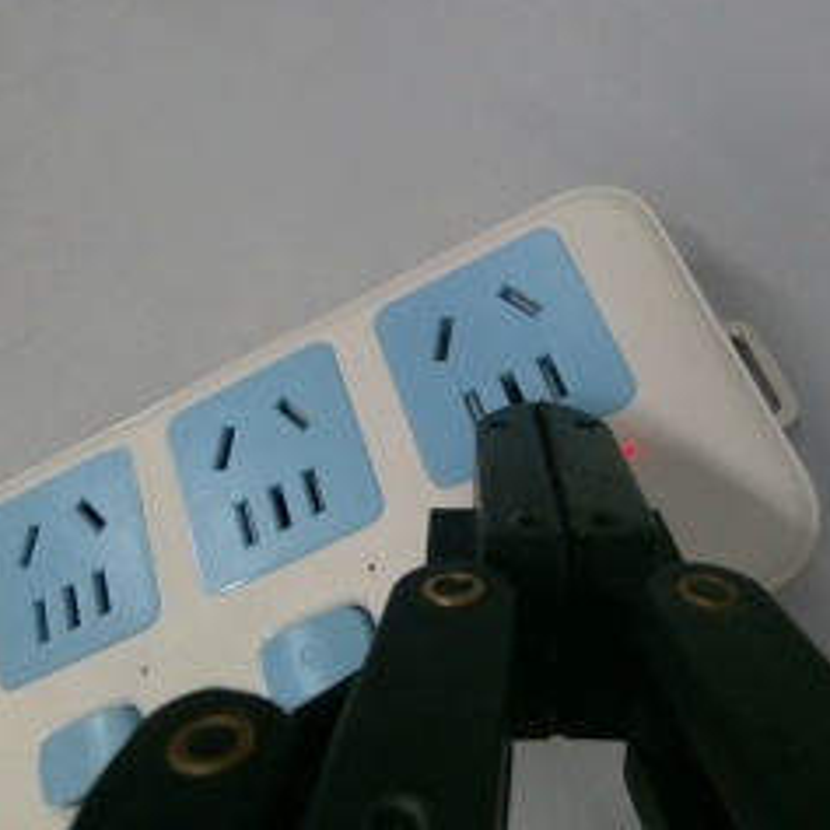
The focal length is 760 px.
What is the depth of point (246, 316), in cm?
17.3
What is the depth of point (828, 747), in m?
0.050
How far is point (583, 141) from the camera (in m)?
0.159
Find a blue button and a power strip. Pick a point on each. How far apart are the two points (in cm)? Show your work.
Blue button: pixel (316, 649), depth ≈ 11.3 cm
Power strip: pixel (176, 565), depth ≈ 12.4 cm
Gap across the image ≈ 2.7 cm
Depth gap = 12.4 − 11.3 = 1.1 cm
Total distance = √(gap across the image² + depth gap²) = √(2.7² + 1.1²) = 2.9 cm
